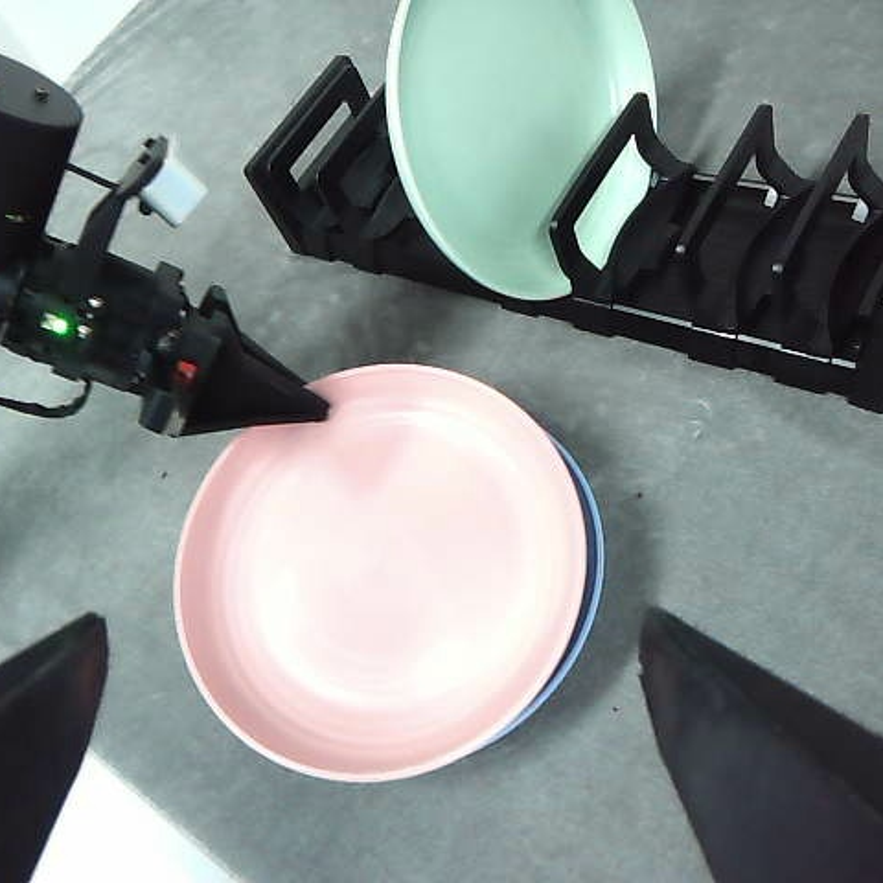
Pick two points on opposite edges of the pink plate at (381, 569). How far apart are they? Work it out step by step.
Actual size ≈ 20.7 cm
Opposite edges: (206, 700), (554, 453)
Size in pixels = √((554 − 206)² + (700 − 453)²) = 427 px
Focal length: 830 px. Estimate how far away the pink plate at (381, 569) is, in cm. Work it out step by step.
Distance = focal length × actual size / size in pixels = 830 × 20.7 / 427 = 40.2 cm
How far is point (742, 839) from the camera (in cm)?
9.5
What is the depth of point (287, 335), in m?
0.577
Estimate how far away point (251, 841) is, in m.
0.399
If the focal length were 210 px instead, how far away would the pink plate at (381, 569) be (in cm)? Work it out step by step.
Distance = focal length × actual size / size in pixels = 210 × 20.7 / 427 = 10.2 cm
